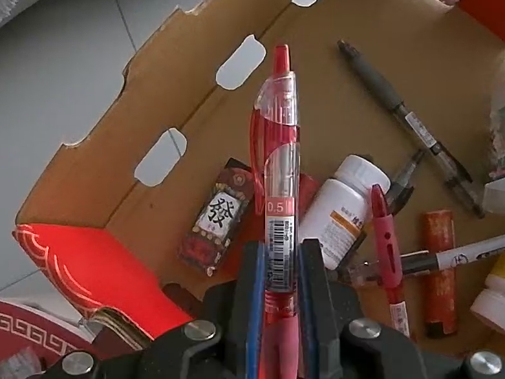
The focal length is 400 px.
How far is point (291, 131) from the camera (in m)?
0.120
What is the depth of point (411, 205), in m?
0.221
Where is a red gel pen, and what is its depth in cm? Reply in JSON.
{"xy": [275, 116], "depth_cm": 11.9}
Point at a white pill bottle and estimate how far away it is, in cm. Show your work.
Location: (340, 209)
Edges: (316, 195), (364, 225)
Size in the image = sqrt((364 - 316)**2 + (225 - 195)**2) = 57 px
Actual size ~ 2.8 cm
Depth = focal length * actual size / size in the image = 400 * 2.8 / 57 = 19.6 cm
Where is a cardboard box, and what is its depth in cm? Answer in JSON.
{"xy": [103, 232], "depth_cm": 21.2}
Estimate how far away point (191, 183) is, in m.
0.227
